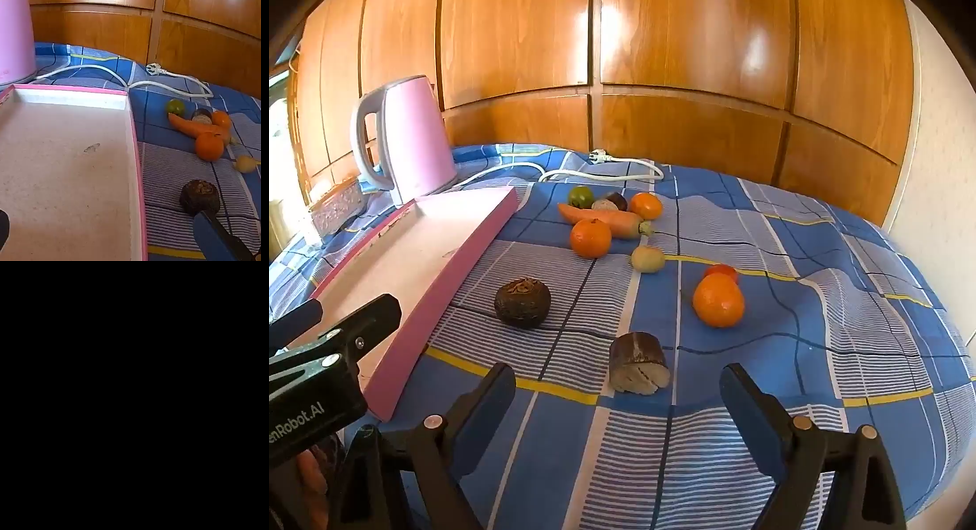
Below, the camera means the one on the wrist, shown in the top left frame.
depth of the spot at 97,234
Give it in inches. Roughly 6.2 inches.
Please compute the straight-line distance between the pink kettle near 2,28 and the spot at 224,245. Give it in inches. Roughly 16.5 inches.
Can you tell if the pink kettle near 2,28 is closer to the camera than the spot at 224,80? Write 1 for yes and 0 for no. 1
Give me the range from the camera to the spot at 116,135. Give it in inches. Roughly 11.1 inches.
The spot at 192,50 vs the spot at 224,245: is the first one nearer the camera? Write 1 for yes and 0 for no. 0
